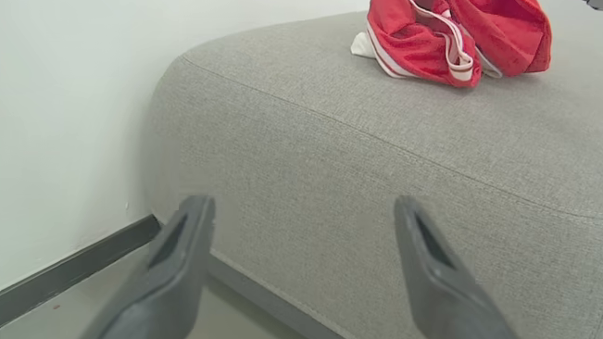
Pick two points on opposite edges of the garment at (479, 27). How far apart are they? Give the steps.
Actual size ~ 20.1 cm
Edge pixels: (369, 7), (550, 41)
Apparent size = sqrt((550 - 369)**2 + (41 - 7)**2) = 184 px
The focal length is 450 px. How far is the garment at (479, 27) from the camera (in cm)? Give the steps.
Depth = focal length * actual size / apparent size = 450 * 20.1 / 184 = 49.2 cm
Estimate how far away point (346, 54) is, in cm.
52.2
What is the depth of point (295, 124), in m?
0.450
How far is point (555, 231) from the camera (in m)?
0.359
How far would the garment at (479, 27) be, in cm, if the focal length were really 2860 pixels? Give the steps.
Depth = focal length * actual size / apparent size = 2860 * 20.1 / 184 = 312.4 cm
